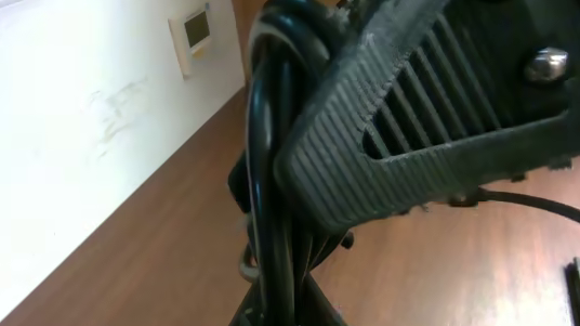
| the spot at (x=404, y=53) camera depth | 0.066m |
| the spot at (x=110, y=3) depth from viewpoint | 0.567m |
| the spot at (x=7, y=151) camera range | 0.464m |
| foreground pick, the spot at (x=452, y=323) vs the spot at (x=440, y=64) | the spot at (x=440, y=64) |
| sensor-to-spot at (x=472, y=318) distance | 0.462m |
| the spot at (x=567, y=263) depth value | 0.516m |
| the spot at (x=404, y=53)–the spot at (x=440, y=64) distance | 0.009m |
